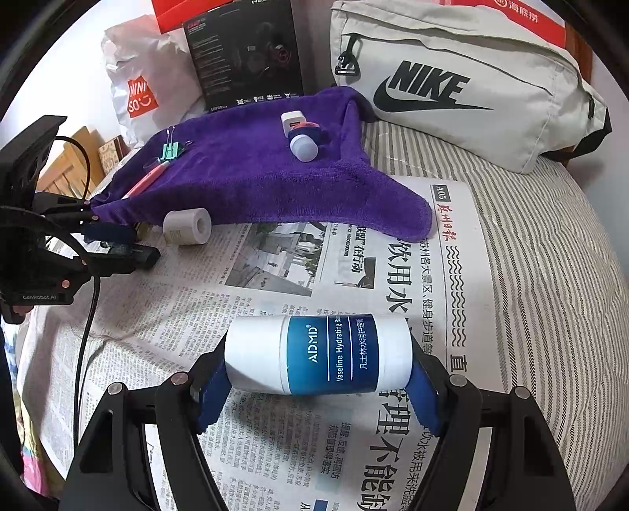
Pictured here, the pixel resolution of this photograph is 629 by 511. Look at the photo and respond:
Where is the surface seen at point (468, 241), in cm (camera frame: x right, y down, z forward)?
(10.2, -1.8, 14.4)

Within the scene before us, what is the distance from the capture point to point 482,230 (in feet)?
0.479

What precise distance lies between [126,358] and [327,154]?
0.811ft

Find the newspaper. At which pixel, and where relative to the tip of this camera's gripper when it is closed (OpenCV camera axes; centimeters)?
(275,432), offset (-2.2, 4.3, -3.4)

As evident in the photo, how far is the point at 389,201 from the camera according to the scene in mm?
145

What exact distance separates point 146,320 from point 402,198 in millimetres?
196

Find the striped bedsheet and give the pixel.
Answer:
(530,255)

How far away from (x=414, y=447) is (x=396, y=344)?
5.7cm

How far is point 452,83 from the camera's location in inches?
6.84

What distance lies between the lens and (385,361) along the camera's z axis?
0.084 m

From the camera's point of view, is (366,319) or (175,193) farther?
(175,193)

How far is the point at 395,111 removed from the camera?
9.63 inches

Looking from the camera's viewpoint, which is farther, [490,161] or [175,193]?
[490,161]

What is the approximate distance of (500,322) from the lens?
0.113m

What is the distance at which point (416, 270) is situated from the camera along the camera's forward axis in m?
0.141

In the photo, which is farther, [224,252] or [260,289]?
[224,252]

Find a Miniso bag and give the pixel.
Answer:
(145, 90)

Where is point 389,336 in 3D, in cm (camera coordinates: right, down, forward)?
(2.7, 2.7, 8.9)

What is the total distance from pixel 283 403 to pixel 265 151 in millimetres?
242

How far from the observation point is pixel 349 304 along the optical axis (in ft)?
0.444
